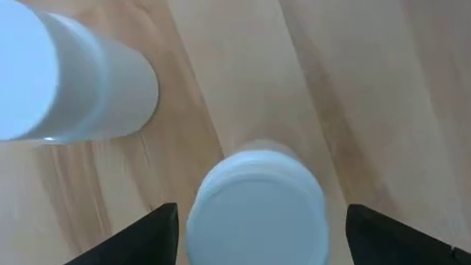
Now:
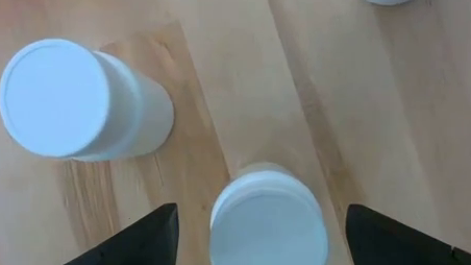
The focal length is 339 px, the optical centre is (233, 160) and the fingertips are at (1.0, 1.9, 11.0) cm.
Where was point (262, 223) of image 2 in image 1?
[248, 214]
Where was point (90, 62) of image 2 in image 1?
[30, 21]
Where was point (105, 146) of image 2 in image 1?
[67, 125]
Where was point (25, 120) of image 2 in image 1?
out of view
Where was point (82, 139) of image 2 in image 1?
[32, 118]
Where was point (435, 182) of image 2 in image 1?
[458, 157]
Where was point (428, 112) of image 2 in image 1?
[451, 76]
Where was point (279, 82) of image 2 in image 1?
[277, 47]
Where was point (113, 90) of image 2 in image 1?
[63, 55]
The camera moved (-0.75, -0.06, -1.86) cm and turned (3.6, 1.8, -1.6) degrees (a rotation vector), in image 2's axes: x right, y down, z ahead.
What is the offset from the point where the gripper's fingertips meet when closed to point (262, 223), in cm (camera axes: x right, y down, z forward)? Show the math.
Same point in image 1: (248, 214)
Lens distortion: small
Without the rotation = (248, 214) rotated by (-3.6, -1.8, 1.6) degrees = (236, 236)
Disparity in x = 236 - 262 = -26 px
Pixels from centre = 236 - 233 = 3 px
Depth = (focal length * move right - pixels from centre * move ahead) / disparity = (339 * (-0.75) - 3 * (-1.86)) / (-26) = (-254.25 - (-5.58)) / (-26) = -248.67 / (-26) = 9.6 cm
Right of the camera = (x - centre x) * depth / focal length = (262 - 233) * 9.6 / 339 = 0.8 cm
Down from the camera = (y - centre y) * depth / focal length = (223 - 160) * 9.6 / 339 = 1.8 cm
From the fingertips = (right, down, depth) - fingertips = (0.8, 1.8, 9.6) - (1.0, 1.9, 11.0) = (-0.2, -0.1, -1.4) cm
Would closing now pinch that exact spot? yes
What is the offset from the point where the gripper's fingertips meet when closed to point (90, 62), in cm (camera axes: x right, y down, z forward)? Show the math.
Same point in image 1: (30, 21)
Lens distortion: small
Without the rotation = (30, 21) rotated by (-3.6, -1.8, 1.6) degrees = (24, 37)
Disparity in x = 24 - 90 = -66 px
Pixels from centre = 24 - 233 = -209 px
Depth = (focal length * move right - pixels from centre * move ahead) / disparity = (339 * (-0.75) - (-209) * (-1.86)) / (-66) = (-254.25 - 388.74) / (-66) = -642.99 / (-66) = 9.7 cm
Right of the camera = (x - centre x) * depth / focal length = (90 - 233) * 9.7 / 339 = -4.1 cm
Down from the camera = (y - centre y) * depth / focal length = (62 - 160) * 9.7 / 339 = -2.8 cm
From the fingertips = (right, down, depth) - fingertips = (-4.1, -2.8, 9.7) - (1.0, 1.9, 11.0) = (-5.1, -4.7, -1.3) cm
Would closing now pinch that exact spot? no
